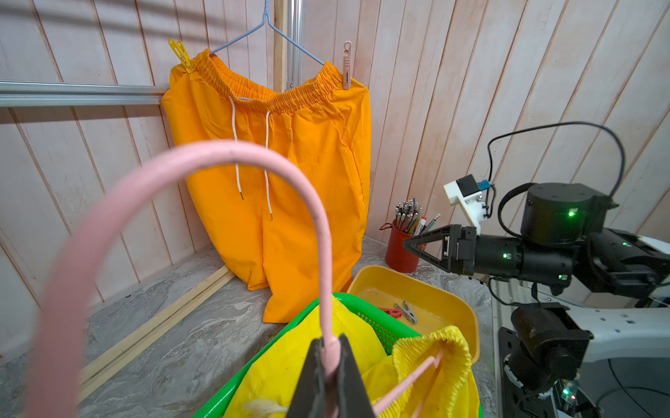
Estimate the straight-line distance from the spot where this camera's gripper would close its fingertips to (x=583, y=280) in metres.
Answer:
0.39

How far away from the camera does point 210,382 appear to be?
1.228ft

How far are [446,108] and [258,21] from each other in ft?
1.84

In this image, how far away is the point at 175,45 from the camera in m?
0.43

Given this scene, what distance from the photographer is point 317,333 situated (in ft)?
1.10

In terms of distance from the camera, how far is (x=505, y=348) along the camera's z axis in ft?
1.53

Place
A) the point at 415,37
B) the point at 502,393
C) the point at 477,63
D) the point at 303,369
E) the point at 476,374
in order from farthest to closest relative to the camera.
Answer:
1. the point at 415,37
2. the point at 477,63
3. the point at 476,374
4. the point at 502,393
5. the point at 303,369

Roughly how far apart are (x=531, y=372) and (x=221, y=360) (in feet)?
1.71

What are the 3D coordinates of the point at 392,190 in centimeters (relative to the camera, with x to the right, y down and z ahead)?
(20.6, -7.2, 76.9)

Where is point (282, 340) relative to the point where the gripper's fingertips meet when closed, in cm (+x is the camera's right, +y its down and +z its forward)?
(-6.1, 10.6, 21.3)

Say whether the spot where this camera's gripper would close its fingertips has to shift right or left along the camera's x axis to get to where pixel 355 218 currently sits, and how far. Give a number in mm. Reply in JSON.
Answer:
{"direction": "right", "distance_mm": 58}

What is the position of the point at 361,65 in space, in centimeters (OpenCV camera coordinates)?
(9.6, -40.8, 68.9)

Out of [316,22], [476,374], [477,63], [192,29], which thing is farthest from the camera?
[316,22]

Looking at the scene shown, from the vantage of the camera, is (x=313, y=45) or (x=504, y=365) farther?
(x=313, y=45)

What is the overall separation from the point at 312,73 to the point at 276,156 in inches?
31.84

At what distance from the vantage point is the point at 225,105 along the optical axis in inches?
18.55

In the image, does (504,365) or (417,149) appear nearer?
(504,365)

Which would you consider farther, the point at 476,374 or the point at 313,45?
the point at 313,45

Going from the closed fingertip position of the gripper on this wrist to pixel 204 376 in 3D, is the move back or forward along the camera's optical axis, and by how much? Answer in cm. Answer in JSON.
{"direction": "forward", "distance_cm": 28.6}

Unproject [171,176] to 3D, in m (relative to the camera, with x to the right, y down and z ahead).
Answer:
(-0.036, -0.008, 0.054)

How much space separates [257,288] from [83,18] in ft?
1.76

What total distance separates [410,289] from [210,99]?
56.7 cm

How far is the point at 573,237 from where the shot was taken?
0.28 metres

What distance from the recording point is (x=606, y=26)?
448 mm

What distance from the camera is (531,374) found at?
1.274 ft

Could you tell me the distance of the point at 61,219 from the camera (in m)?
0.41

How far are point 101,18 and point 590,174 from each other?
100.1 centimetres
